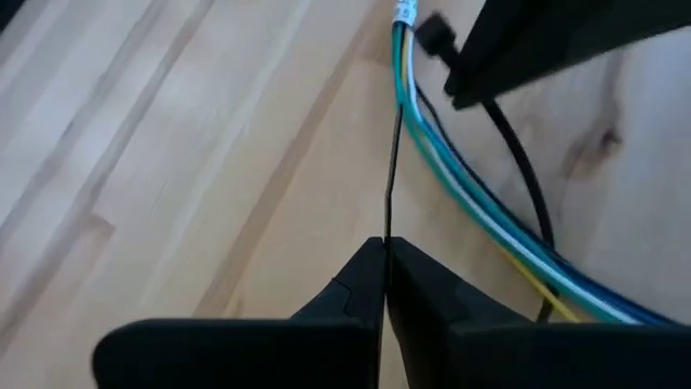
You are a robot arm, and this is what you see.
How far is the spot at pixel (154,205) from where the picture was taken? No need to be exact.
20 cm

How far is the spot at pixel (537,236) from where the picture was taken? No need to be exact.
14 cm

How far is the spot at pixel (439,308) from where the picture was taken? No need to be exact.
6 cm

How far is the spot at pixel (567,211) from where the picture was taken? No need to be exact.
14 cm

